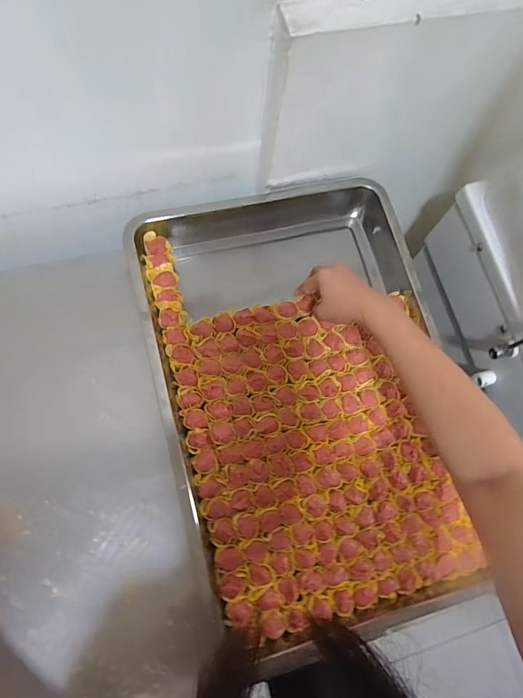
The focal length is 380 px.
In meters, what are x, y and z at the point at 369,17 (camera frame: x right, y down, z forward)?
(0.106, -0.320, 0.414)

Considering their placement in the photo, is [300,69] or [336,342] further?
[336,342]

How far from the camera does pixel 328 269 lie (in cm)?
48.6

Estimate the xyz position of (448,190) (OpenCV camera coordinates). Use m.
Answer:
(0.325, -0.268, 0.697)

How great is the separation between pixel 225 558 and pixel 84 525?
185 mm

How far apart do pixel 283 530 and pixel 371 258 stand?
427 mm

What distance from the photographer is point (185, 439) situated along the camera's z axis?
0.48 m

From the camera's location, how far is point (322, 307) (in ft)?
1.59

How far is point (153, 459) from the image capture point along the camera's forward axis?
493 millimetres

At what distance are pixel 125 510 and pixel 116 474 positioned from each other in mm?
48

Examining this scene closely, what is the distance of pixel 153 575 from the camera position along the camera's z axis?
0.46m

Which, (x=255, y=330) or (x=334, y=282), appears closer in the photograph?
(x=334, y=282)

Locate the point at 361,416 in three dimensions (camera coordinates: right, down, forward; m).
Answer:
(0.134, 0.094, 0.506)

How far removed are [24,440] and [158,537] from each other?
221 mm

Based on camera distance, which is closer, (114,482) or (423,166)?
(114,482)

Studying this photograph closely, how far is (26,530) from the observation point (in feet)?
1.49

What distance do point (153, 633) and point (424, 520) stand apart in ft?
1.21

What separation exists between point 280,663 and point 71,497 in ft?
1.03

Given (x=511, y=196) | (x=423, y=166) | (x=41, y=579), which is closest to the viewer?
(x=41, y=579)

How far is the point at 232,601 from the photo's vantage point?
42.0 cm

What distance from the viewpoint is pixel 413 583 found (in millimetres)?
441

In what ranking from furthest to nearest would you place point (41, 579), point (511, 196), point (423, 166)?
point (423, 166) > point (511, 196) > point (41, 579)

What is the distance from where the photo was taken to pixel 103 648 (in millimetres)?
426
